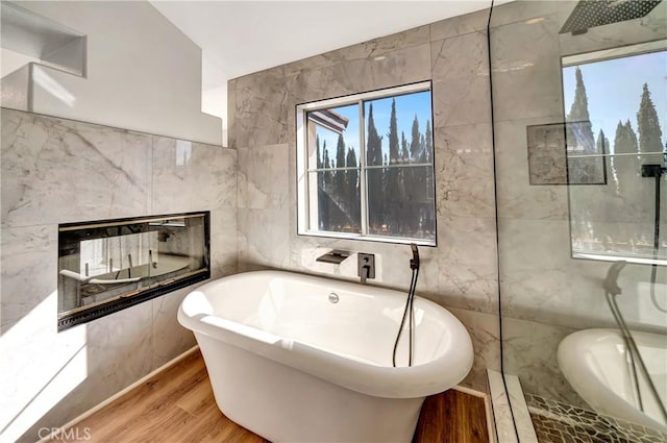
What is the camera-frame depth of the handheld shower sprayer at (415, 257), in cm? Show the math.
Edges: (414, 244), (414, 269)
True size parallel to the image plane ≈ 16.4 cm
Size in the image = 269 - 244 = 25 px
Focal length ≈ 250 px
Depth = focal length * true size / size in the image = 250 * 16.4 / 25 = 164.0 cm
